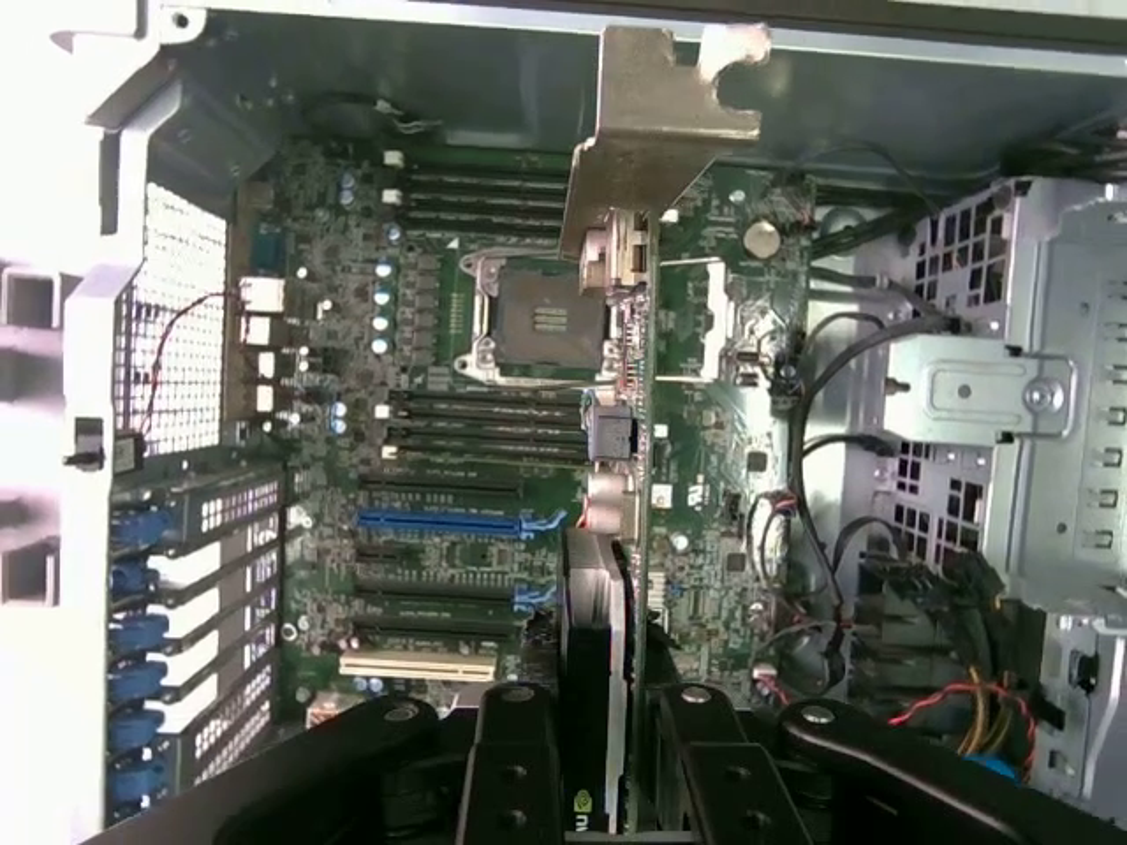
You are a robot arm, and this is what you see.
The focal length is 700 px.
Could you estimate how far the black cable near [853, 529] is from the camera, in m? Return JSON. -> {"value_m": 0.380}
